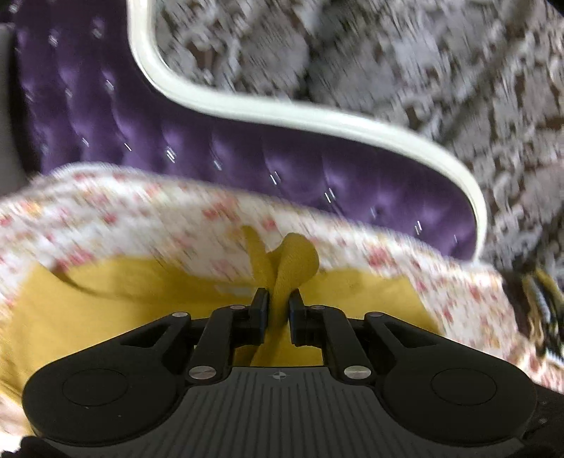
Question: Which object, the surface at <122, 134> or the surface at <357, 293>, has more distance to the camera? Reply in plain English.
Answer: The surface at <122, 134>, I'd say.

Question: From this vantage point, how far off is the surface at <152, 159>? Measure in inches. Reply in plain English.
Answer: The camera is 16.7 inches from the surface at <152, 159>.

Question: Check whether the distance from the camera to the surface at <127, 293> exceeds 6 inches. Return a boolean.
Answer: True

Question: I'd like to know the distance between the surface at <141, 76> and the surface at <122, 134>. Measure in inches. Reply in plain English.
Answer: Roughly 4.6 inches in a straight line.

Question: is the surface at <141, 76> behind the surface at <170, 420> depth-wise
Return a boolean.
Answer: True

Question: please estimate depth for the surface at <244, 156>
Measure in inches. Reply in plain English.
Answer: The depth is 16.3 inches.

